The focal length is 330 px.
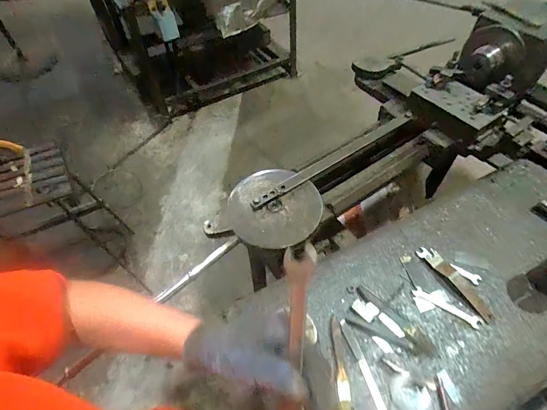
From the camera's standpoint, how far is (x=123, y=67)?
1.974 m

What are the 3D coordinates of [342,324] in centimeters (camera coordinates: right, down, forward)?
(11.5, 20.0, 54.3)

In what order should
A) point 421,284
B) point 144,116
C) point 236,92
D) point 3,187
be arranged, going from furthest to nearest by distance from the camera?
point 236,92, point 144,116, point 3,187, point 421,284

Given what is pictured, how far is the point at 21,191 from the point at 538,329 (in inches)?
50.16

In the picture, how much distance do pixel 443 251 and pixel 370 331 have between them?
0.730 feet

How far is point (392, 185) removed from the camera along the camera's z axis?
1.063m

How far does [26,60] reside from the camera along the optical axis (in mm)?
2038

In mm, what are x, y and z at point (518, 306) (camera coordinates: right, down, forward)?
(422, 176, 561)

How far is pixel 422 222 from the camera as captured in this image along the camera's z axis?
65.8 centimetres

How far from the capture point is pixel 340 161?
28.45 inches

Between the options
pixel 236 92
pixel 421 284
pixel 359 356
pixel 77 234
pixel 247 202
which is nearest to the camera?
pixel 359 356

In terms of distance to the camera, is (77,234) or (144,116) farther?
(144,116)

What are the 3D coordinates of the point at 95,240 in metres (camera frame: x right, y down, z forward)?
(-0.933, 0.187, 1.704)

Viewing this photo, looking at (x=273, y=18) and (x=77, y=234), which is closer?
(x=77, y=234)

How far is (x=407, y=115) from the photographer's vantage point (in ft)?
2.563

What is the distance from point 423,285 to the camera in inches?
22.95

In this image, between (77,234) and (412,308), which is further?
(77,234)

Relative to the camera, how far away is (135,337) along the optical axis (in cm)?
32.9

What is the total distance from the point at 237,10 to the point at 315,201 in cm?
165.8

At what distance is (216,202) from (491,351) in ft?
4.653

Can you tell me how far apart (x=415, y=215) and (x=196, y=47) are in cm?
207.0

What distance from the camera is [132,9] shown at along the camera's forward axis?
1.620 meters

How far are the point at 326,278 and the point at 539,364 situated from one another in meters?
0.351
